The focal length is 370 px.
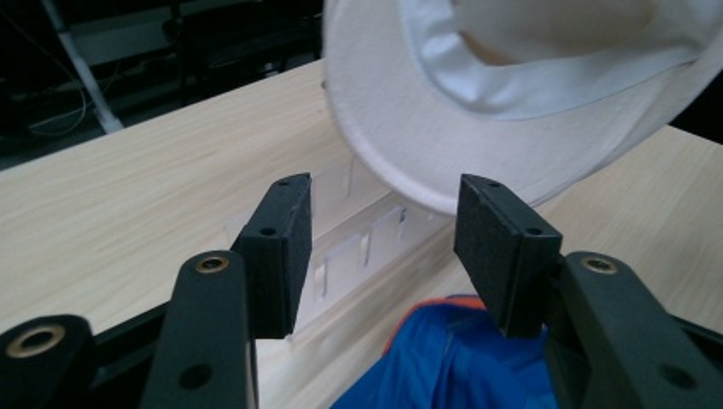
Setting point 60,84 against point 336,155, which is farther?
point 60,84

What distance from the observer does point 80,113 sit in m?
1.499

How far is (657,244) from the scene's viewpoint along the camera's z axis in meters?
0.332

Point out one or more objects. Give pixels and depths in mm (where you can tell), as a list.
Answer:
- blue cap (442, 365): 217 mm
- table (128, 212): 342 mm
- clear plastic stand (350, 256)

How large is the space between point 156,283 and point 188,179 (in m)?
0.125

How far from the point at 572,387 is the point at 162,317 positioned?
7.7 centimetres

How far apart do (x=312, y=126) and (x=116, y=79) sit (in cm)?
164.8

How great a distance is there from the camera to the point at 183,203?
1.153 feet

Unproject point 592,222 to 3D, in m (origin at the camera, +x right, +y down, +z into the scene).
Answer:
(0.219, 0.017, 0.350)

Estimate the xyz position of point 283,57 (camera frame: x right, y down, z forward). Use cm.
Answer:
(-30.6, -58.1, 144.9)

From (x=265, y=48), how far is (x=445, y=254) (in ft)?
4.231

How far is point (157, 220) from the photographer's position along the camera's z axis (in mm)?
335

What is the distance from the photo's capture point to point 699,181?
1.302ft

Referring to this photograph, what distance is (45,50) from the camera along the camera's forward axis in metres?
1.291

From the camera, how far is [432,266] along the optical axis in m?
0.308

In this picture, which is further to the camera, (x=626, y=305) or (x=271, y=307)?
(x=271, y=307)

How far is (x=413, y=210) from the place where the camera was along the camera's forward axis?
0.276 meters

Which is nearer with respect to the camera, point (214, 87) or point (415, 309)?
point (415, 309)
